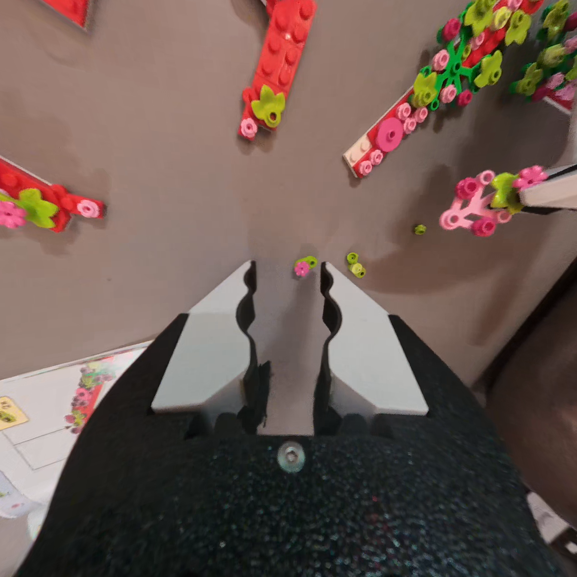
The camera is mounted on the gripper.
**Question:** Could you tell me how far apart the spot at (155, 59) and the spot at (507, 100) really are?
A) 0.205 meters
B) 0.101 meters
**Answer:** A

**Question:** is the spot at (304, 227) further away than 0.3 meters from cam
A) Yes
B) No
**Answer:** B

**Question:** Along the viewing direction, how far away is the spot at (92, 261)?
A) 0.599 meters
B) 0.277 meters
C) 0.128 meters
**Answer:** C

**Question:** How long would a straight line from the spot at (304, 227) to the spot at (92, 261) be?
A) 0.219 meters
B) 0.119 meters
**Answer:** B

